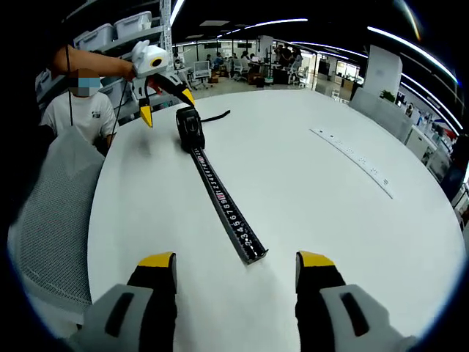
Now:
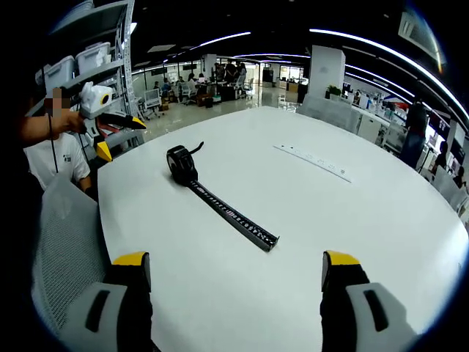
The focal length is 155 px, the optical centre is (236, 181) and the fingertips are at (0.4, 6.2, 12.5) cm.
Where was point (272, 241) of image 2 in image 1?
[258, 252]
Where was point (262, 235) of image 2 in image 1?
[248, 238]
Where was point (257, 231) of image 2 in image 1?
[243, 230]
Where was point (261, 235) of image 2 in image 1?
[247, 238]
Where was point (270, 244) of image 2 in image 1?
[253, 256]
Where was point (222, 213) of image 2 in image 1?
[211, 193]
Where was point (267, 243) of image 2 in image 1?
[248, 252]
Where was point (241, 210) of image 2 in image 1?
[236, 198]
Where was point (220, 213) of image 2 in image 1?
[209, 192]
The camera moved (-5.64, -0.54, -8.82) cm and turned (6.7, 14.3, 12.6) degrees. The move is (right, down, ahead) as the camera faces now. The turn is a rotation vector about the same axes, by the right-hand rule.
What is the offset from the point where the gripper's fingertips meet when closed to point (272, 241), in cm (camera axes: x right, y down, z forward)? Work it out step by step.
In image 1: (258, 252)
Lens distortion: small
Without the rotation = (258, 252) rotated by (-6.7, -14.3, -12.6) degrees = (237, 271)
Parallax in x = 237 - 272 = -35 px
Pixels from centre = 237 - 236 = 1 px
Depth = (focal length * move right - pixels from centre * move ahead) / parallax = (155 * (-5.64) - 1 * (-8.82)) / (-35) = (-874.2 - (-8.82)) / (-35) = -865.38 / (-35) = 24.7 cm
Right of the camera ≈ 6.1 cm
Down from the camera ≈ 10.3 cm
Offset = (right, down, depth) - fingertips = (6.1, 10.3, 24.7) - (0.4, 6.2, 12.5) = (5.7, 4.1, 12.2) cm
Is that point where the fingertips would close? no
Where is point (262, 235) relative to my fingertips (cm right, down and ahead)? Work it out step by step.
In image 1: (248, 238)
Lens distortion: small
Without the rotation = (248, 238) rotated by (-6.7, -14.3, -12.6) degrees = (224, 260)
Parallax in x = 224 - 262 = -38 px
Pixels from centre = 224 - 236 = -12 px
Depth = (focal length * move right - pixels from centre * move ahead) / parallax = (155 * (-5.64) - (-12) * (-8.82)) / (-38) = (-874.2 - 105.84) / (-38) = -980.04 / (-38) = 25.8 cm
Right of the camera ≈ 4.5 cm
Down from the camera ≈ 9.5 cm
Offset = (right, down, depth) - fingertips = (4.5, 9.5, 25.8) - (0.4, 6.2, 12.5) = (4.1, 3.3, 13.3) cm
Is that point where the fingertips would close? no
